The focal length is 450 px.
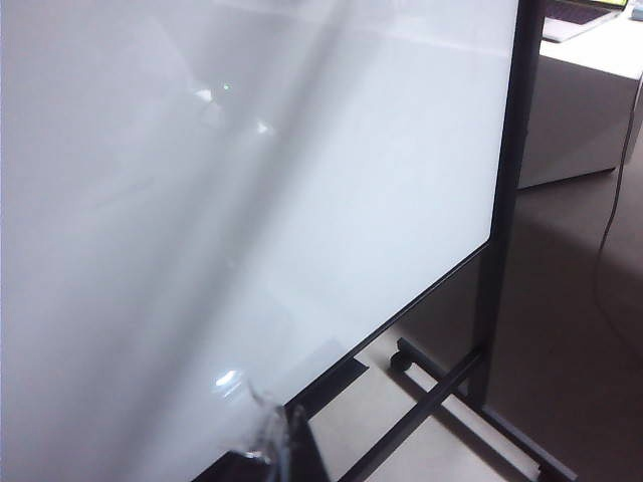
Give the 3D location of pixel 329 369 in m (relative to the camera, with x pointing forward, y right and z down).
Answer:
(0.622, -0.001, 0.173)

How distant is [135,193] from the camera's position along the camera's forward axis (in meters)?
0.339

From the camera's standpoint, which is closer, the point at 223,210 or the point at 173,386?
the point at 223,210

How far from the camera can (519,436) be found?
1086 mm

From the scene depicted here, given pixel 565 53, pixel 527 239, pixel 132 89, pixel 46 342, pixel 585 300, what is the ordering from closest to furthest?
pixel 132 89 < pixel 46 342 < pixel 565 53 < pixel 585 300 < pixel 527 239

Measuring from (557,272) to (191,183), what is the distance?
1.506 metres

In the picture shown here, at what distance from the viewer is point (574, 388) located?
4.143ft

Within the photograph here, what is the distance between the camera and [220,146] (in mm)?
365

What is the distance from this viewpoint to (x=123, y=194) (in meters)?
0.334

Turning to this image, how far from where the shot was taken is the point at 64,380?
37.2 centimetres

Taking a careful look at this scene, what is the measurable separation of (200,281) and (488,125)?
0.421m

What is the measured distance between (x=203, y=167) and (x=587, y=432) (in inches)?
48.55

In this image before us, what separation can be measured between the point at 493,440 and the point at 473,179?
848 millimetres

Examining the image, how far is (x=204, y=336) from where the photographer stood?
0.448 meters

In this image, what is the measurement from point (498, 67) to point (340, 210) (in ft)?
0.892

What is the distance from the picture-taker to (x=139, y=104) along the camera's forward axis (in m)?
0.313

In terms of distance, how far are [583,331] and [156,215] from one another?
4.580 feet

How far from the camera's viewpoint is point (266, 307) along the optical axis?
48.6 centimetres

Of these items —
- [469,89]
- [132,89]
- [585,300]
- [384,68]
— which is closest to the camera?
[132,89]

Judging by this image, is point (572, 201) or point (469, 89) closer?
point (469, 89)

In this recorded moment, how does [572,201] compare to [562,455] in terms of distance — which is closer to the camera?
[562,455]

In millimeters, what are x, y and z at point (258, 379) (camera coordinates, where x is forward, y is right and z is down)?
(534, -83, 160)

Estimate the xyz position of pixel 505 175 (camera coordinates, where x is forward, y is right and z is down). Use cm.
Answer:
(68.0, 26.1, -10.0)
